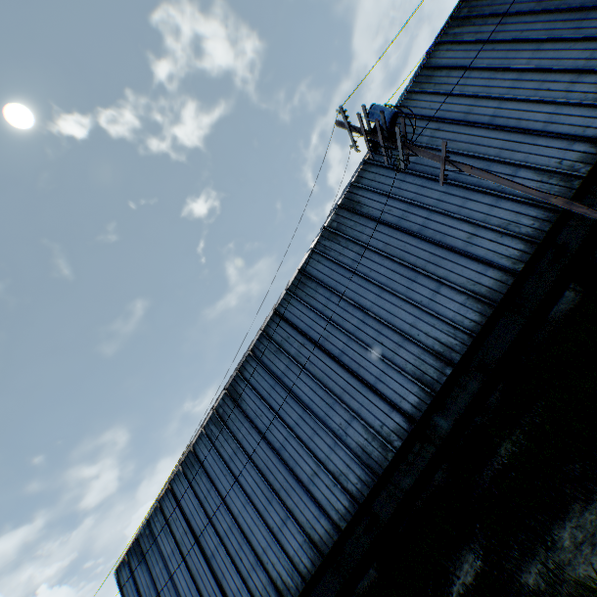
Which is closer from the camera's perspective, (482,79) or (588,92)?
(588,92)

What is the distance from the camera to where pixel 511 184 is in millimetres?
8452

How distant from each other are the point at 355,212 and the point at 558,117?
9130 mm

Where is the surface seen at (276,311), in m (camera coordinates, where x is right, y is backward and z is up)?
(-1.28, -18.60, -0.79)

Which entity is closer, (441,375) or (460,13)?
(441,375)

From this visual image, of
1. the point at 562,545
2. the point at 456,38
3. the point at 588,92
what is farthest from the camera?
the point at 456,38

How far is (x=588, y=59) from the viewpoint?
13.0 m

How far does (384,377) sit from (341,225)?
8554mm

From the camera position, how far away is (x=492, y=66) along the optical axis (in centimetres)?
1519

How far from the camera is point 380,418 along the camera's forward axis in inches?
543

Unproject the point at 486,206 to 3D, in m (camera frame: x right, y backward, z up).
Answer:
(8.21, -13.66, 3.97)

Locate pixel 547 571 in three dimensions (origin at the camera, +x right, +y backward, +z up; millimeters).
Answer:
(4113, -5123, -4492)

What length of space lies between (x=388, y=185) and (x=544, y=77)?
756cm

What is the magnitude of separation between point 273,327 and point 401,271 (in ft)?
25.7

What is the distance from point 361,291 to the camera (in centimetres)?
1590

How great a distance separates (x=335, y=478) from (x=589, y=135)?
17.6 metres

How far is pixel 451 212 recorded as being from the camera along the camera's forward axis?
1443cm

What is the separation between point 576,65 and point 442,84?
5406 mm

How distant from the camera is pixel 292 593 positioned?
13.9 meters

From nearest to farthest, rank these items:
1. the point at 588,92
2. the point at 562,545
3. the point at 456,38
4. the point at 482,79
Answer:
the point at 562,545 < the point at 588,92 < the point at 482,79 < the point at 456,38

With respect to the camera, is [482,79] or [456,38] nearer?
[482,79]

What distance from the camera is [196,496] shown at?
18210mm

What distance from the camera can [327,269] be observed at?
1739 centimetres
